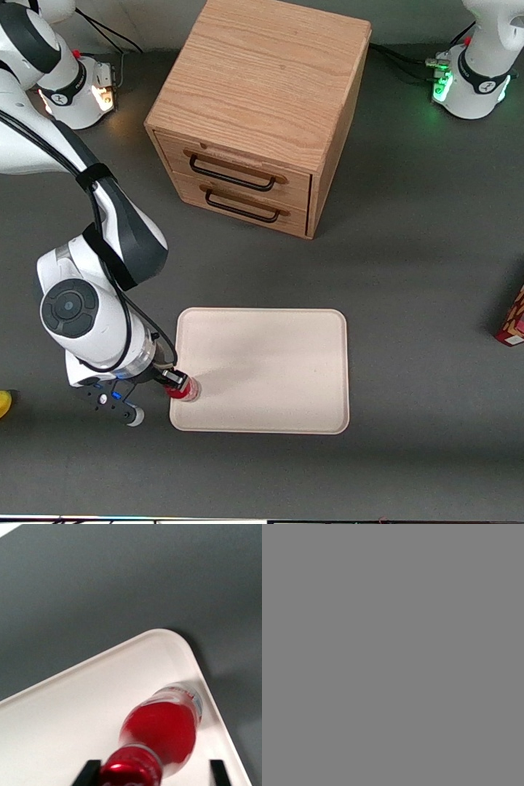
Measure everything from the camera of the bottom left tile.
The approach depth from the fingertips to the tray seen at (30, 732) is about 18 cm.
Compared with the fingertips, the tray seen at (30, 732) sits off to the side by 14 cm left.
